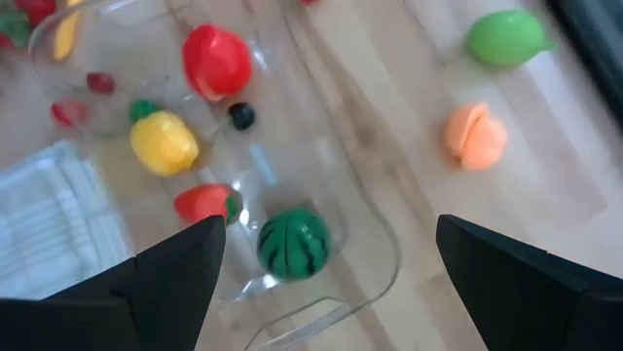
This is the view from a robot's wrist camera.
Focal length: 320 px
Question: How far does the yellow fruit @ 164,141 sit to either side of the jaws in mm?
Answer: Left by 132 mm.

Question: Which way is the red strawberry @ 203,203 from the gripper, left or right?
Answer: Left.

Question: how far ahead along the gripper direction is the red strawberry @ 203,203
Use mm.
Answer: 140 mm.

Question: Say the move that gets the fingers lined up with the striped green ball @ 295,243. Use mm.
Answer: Left by 22 mm / down by 80 mm.

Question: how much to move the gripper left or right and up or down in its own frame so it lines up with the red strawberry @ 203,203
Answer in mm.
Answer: Left by 98 mm / down by 58 mm.

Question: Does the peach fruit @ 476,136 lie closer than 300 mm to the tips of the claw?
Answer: Yes.

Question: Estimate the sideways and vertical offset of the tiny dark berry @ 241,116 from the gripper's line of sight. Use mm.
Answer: Left by 72 mm / up by 4 mm.

